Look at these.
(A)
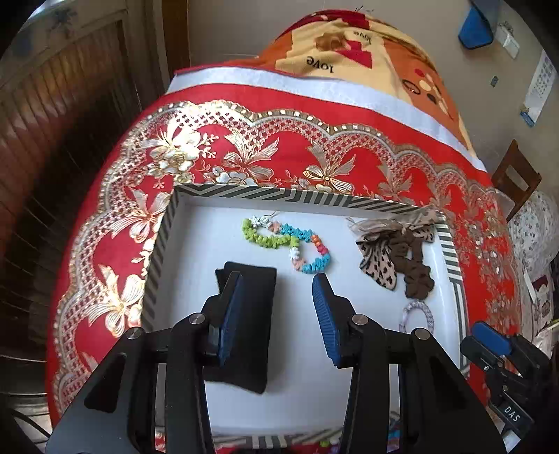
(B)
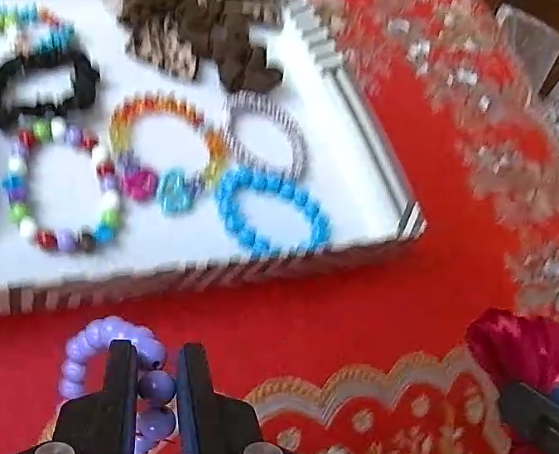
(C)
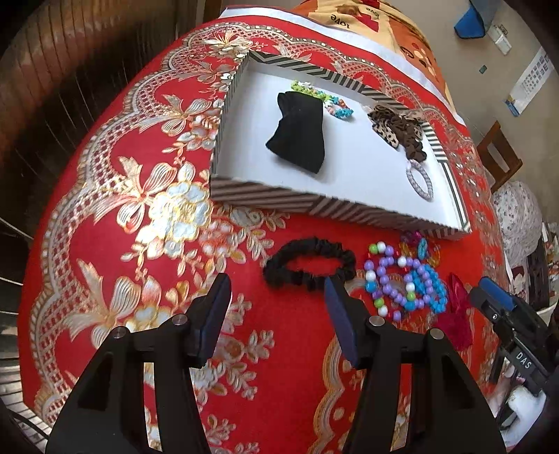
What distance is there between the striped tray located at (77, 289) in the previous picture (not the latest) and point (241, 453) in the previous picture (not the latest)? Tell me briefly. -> They're about 13.3 centimetres apart.
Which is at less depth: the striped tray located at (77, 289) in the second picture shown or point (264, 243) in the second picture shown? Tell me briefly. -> The nearer one is the striped tray located at (77, 289) in the second picture shown.
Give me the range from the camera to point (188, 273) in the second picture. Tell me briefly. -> Around 21.1 centimetres.
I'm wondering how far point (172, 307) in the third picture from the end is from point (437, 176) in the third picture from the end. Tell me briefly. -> About 43.1 centimetres, straight-line.
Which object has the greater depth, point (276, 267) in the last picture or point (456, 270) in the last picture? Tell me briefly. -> Point (456, 270) in the last picture, I'd say.
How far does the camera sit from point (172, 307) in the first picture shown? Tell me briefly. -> Roughly 16.7 centimetres.
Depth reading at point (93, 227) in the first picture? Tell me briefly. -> Looks like 19.1 centimetres.
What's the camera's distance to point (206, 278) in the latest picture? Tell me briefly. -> The camera is 14.6 centimetres from point (206, 278) in the latest picture.
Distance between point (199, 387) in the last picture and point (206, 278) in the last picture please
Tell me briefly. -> Roughly 8.3 centimetres in a straight line.
